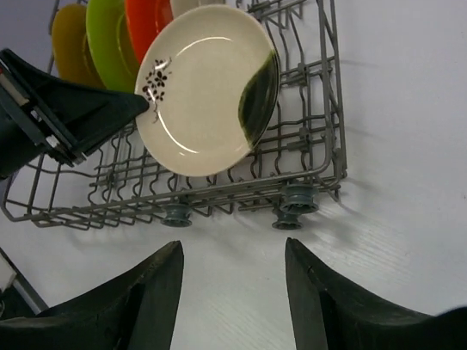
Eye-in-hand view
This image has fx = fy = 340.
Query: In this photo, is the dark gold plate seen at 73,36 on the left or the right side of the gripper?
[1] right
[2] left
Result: [2]
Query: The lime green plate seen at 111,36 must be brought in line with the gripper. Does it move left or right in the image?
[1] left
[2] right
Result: [2]
